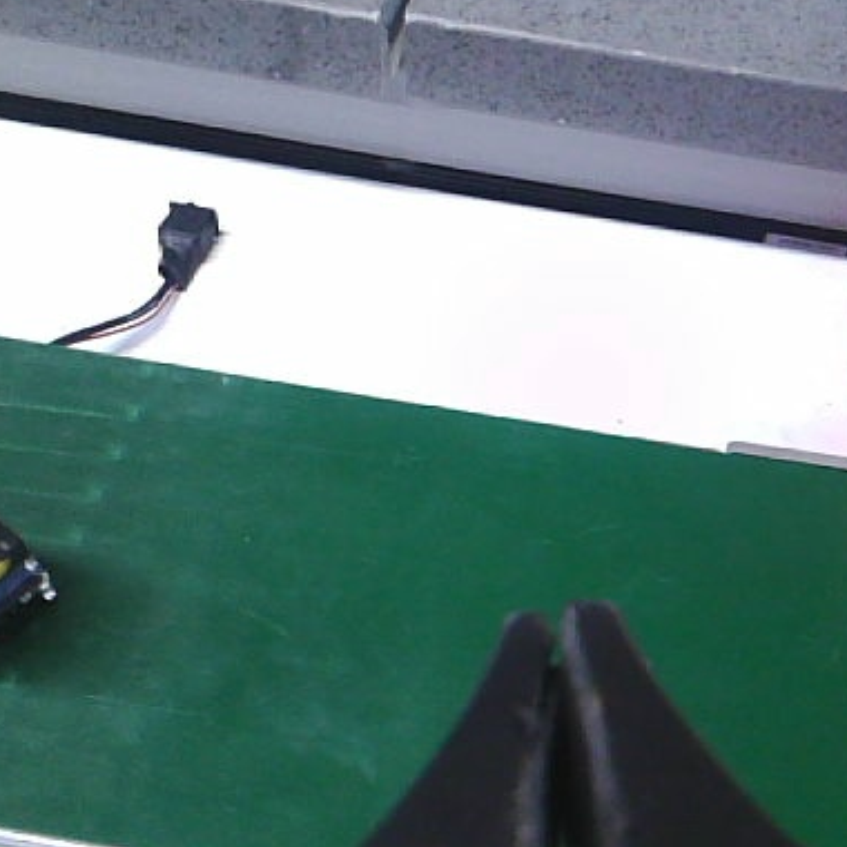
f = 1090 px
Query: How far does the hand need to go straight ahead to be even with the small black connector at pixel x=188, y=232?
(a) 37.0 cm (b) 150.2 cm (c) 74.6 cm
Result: a
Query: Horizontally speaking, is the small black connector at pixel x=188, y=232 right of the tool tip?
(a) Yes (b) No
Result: b
